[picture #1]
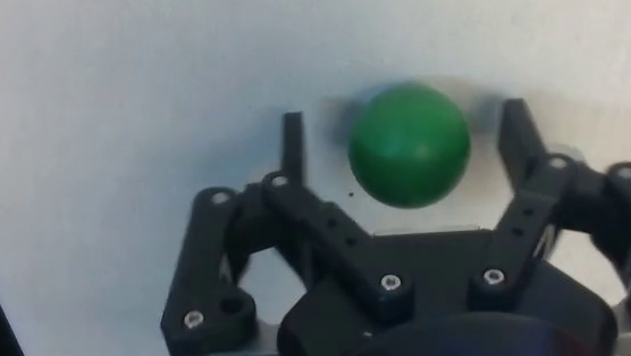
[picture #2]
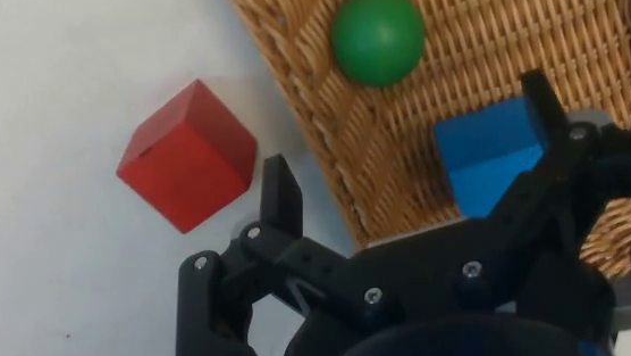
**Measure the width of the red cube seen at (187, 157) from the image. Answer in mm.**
67 mm

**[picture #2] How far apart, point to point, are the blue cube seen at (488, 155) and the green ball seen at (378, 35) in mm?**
76 mm

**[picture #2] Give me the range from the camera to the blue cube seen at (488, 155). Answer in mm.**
327 mm

